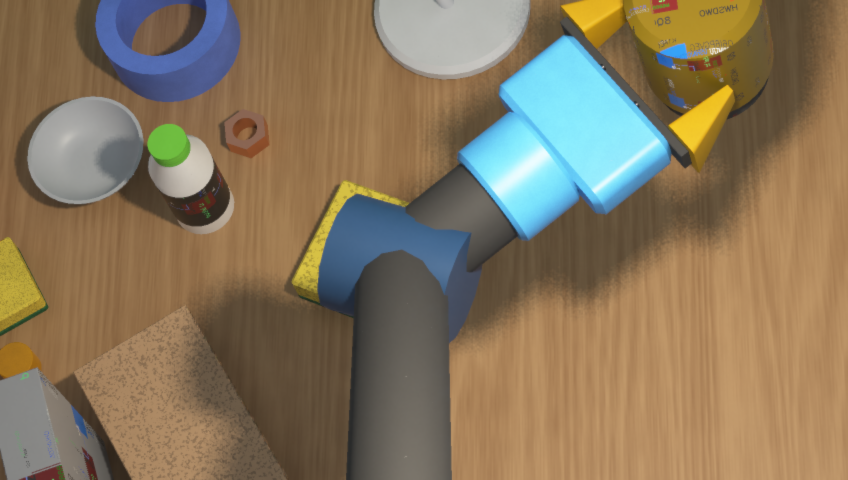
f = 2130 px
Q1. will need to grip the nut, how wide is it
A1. 3 cm.

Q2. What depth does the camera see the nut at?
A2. 172 cm.

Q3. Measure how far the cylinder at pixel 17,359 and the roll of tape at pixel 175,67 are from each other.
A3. 26 cm.

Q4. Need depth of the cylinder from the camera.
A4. 165 cm.

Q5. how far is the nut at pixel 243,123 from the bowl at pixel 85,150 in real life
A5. 13 cm.

